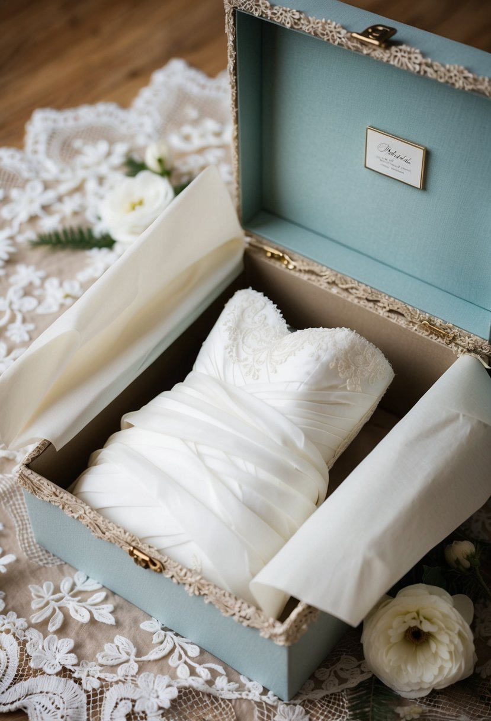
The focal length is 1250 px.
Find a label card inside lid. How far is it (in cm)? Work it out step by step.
Position in the image: (394, 157)
Edge pixels: (366, 139), (423, 175)
Size in the image = sqrt((423 - 366)^2 + (175 - 139)^2) = 67 px
Real size: about 7.5 cm
Depth = focal length * real size / size in the image = 1250 * 7.5 / 67 = 139.9 cm
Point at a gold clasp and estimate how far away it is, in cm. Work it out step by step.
Position in the image: (375, 35)
Edge pixels: (351, 37), (395, 33)
Size in the image = sqrt((395 - 351)^2 + (37 - 33)^2) = 44 px
Real size: about 4.4 cm
Depth = focal length * real size / size in the image = 1250 * 4.4 / 44 = 125.0 cm
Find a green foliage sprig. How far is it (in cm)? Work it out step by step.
Position in the image: (74, 239)
Edge pixels: (31, 241), (115, 241)
Size in the image = 115 - 31 = 84 px
Real size: about 11.6 cm
Depth = focal length * real size / size in the image = 1250 * 11.6 / 84 = 172.6 cm
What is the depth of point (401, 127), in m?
1.35
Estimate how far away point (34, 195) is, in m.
1.79
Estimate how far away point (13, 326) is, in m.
1.62
